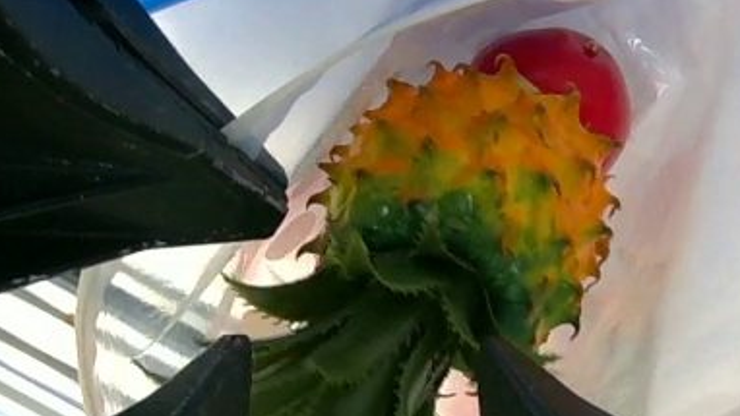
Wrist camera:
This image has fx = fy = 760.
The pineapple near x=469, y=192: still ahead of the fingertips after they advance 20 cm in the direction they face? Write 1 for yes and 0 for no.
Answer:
0
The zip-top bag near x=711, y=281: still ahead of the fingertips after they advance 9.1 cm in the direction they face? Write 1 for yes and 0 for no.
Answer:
1
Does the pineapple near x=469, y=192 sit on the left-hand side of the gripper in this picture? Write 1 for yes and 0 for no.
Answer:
0
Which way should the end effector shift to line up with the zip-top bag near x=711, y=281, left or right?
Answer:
Right
